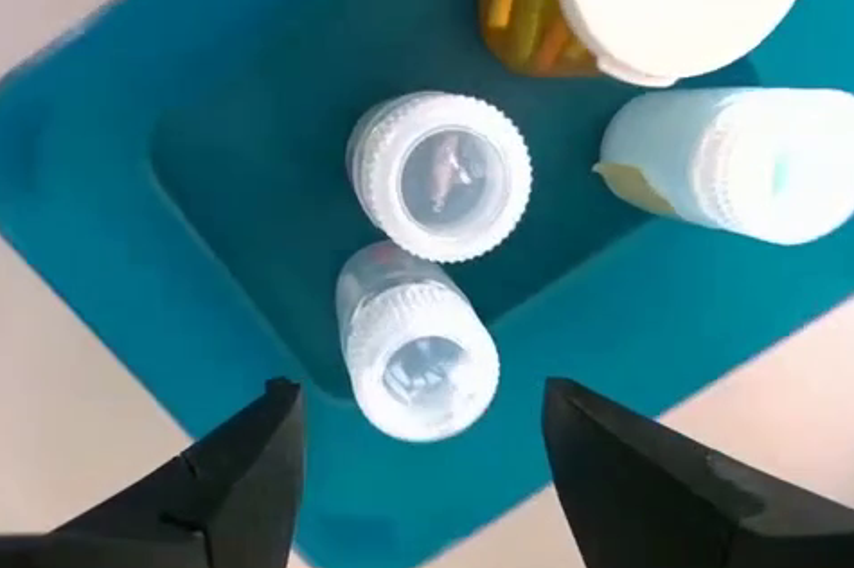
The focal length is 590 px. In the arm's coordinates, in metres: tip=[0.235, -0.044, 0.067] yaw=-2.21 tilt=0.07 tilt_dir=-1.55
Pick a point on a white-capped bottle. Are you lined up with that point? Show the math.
White-capped bottle: at (419, 358)
Spot straight below the gripper: (430, 380)
Offset right in the image: about -0.002 m
Offset up in the image: about 0.004 m
Image right, in the arm's axes = (cos(yaw), sin(yaw)) = (cos(-2.21), sin(-2.21)) = (-0.597, -0.803)
Image up, in the arm's axes = (-sin(yaw), cos(yaw)) = (0.803, -0.597)
Move = offset right * image right + offset up * image up = -0.002 * (-0.597, -0.803) + 0.004 * (0.803, -0.597) = (0.004, -0.001) m
New position = tip + move = (0.235, -0.044) + (0.004, -0.001) = (0.239, -0.045) m
Length of the move = sqrt(0.004^2 + (-0.001)^2) = 0.004 m
Lined up (within 0.02 m)? 0.004 < 0.02, so yes
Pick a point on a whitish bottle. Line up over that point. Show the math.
Whitish bottle: at (747, 162)
Spot straight below the gripper: (430, 380)
Offset right in the image: about 0.064 m
Offset up in the image: about 0.043 m
Image right, in the arm's axes = (cos(yaw), sin(yaw)) = (cos(-2.21), sin(-2.21)) = (-0.597, -0.803)
Image up, in the arm's axes = (-sin(yaw), cos(yaw)) = (0.803, -0.597)
Move = offset right * image right + offset up * image up = 0.064 * (-0.597, -0.803) + 0.043 * (0.803, -0.597) = (-0.004, -0.077) m
New position = tip + move = (0.235, -0.044) + (-0.004, -0.077) = (0.231, -0.121) m
Length of the move = sqrt((-0.004)^2 + (-0.077)^2) = 0.077 m
Lined up before moving (within 0.02 m)? 0.077 >= 0.02, so no
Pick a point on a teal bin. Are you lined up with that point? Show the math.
Teal bin: at (81, 189)
Spot straight below the gripper: (430, 380)
Offset right in the image: about -0.074 m
Offset up in the image: about 0.037 m
Image right, in the arm's axes = (cos(yaw), sin(yaw)) = (cos(-2.21), sin(-2.21)) = (-0.597, -0.803)
Image up, in the arm's axes = (-sin(yaw), cos(yaw)) = (0.803, -0.597)
Move = offset right * image right + offset up * image up = -0.074 * (-0.597, -0.803) + 0.037 * (0.803, -0.597) = (0.074, 0.037) m
New position = tip + move = (0.235, -0.044) + (0.074, 0.037) = (0.309, -0.007) m
Length of the move = sqrt(0.074^2 + 0.037^2) = 0.083 m
Lined up (within 0.02 m)? 0.083 >= 0.02, so no
